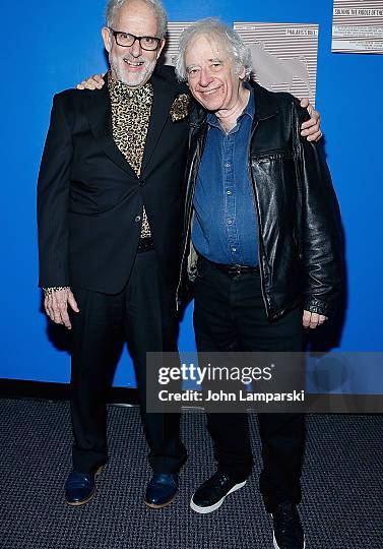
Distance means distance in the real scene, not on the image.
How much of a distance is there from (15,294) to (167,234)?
1308 millimetres

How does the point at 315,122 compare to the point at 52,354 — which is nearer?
the point at 315,122

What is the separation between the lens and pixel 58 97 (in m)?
1.97

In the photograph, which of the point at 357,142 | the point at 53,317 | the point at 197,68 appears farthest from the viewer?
the point at 357,142

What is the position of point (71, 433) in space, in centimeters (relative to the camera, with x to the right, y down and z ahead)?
(-62, 82, 279)

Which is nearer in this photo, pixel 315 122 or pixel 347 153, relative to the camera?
pixel 315 122

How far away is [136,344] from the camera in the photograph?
7.08ft

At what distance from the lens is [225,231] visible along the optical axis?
186cm

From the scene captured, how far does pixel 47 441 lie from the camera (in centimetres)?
271

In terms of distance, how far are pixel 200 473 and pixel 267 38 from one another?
79.9 inches

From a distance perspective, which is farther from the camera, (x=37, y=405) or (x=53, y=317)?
(x=37, y=405)

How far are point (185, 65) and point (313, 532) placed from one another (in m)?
1.81

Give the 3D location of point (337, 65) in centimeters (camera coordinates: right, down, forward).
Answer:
(69, -98, 259)

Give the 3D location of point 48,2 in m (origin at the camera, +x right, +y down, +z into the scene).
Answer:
(-0.67, -1.27, 2.56)

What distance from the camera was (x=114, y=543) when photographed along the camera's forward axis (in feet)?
6.81

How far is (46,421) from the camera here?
2.90 meters

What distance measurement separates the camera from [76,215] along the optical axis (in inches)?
79.5

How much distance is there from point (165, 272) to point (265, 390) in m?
0.58

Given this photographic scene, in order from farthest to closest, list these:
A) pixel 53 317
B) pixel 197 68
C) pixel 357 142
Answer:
pixel 357 142 > pixel 53 317 > pixel 197 68

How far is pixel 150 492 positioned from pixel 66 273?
990mm

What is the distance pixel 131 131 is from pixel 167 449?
1305 millimetres

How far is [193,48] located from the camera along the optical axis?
178 cm

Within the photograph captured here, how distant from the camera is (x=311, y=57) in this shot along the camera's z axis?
257cm
